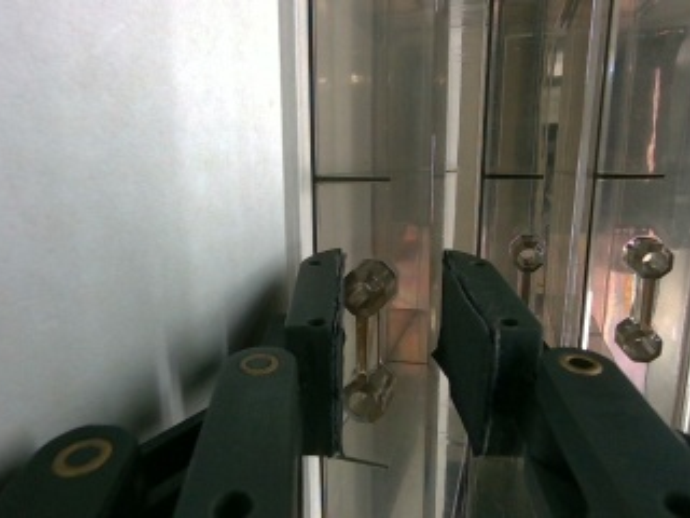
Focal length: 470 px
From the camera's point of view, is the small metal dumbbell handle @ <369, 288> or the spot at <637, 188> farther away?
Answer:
The spot at <637, 188>
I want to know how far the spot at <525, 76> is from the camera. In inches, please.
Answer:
5.5 inches
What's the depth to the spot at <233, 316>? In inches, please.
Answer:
3.4 inches
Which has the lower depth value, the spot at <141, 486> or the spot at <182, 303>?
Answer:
The spot at <141, 486>
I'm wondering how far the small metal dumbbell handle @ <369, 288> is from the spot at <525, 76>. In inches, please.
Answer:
3.7 inches
